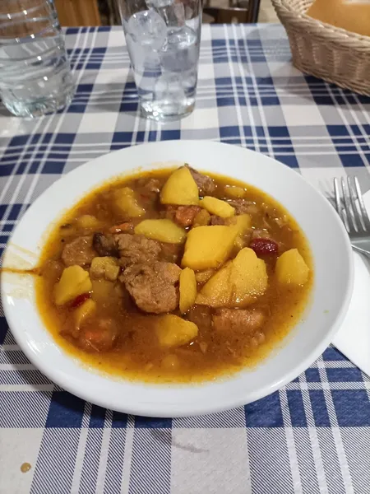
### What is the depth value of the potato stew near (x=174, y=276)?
36.2 cm.

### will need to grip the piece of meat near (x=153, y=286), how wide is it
3.9 cm.

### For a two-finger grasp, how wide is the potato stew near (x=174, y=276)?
18.0 cm.

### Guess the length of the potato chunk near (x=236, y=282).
4.9 cm.

